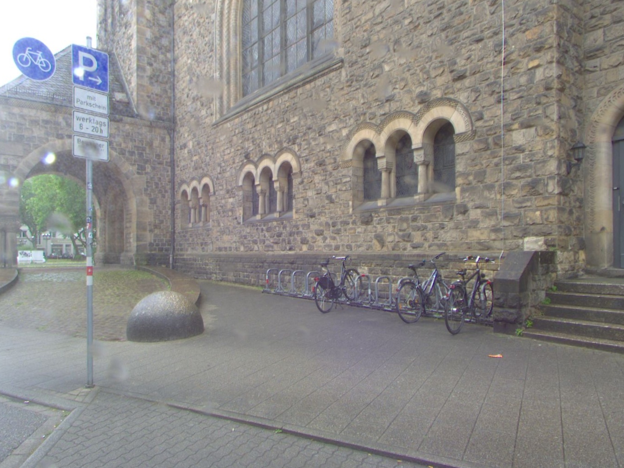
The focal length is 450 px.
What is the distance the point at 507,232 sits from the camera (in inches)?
328

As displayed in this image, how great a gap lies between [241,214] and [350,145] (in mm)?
5447

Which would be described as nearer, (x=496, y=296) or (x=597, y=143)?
(x=496, y=296)

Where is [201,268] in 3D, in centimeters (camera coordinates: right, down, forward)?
(-440, 132, 1762)

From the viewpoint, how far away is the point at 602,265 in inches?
323

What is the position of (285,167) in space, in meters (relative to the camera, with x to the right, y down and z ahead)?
(-0.84, -1.96, 13.90)

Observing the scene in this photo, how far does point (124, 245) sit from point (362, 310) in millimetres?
17115

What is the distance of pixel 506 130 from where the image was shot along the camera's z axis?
331 inches

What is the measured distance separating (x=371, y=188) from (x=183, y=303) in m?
5.87

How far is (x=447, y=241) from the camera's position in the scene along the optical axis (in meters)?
9.30

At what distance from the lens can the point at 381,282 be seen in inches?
408

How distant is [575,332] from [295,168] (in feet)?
27.5

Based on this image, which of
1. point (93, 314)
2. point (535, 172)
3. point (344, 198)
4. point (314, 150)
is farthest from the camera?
point (314, 150)

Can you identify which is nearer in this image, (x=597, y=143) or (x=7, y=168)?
(x=597, y=143)

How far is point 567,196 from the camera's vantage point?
7957mm

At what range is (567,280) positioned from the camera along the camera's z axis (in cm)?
787

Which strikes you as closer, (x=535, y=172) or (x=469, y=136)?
(x=535, y=172)

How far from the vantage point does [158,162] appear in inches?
776

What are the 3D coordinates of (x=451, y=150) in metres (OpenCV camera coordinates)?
(2.87, -1.68, 9.73)

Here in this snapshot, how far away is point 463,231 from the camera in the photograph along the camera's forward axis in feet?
29.6

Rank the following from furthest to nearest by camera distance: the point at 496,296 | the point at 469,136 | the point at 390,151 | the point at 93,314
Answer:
the point at 390,151
the point at 93,314
the point at 469,136
the point at 496,296

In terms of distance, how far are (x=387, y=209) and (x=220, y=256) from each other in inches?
312

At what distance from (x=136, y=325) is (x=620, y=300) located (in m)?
7.17
